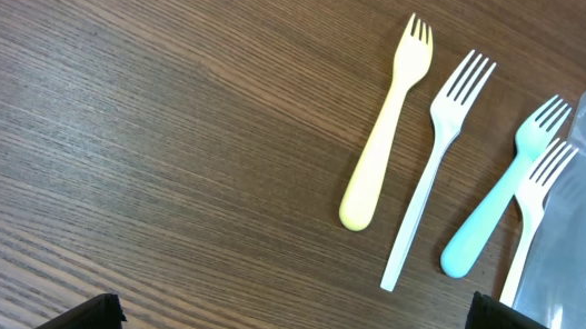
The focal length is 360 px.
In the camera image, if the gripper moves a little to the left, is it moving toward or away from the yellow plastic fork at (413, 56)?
away from
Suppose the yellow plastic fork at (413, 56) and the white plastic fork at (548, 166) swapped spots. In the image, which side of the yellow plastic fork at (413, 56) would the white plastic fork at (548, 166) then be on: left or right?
left
